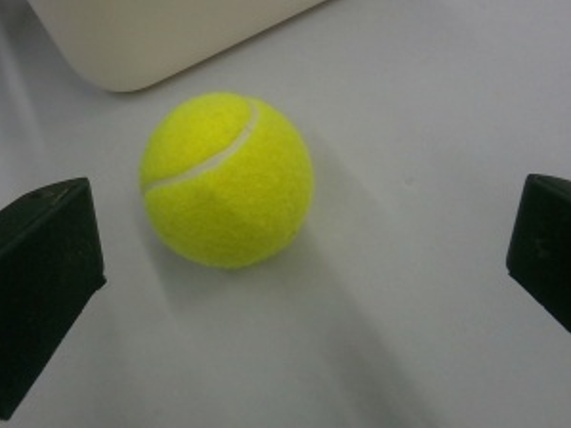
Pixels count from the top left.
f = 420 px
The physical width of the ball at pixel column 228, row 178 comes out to 6.3 cm.
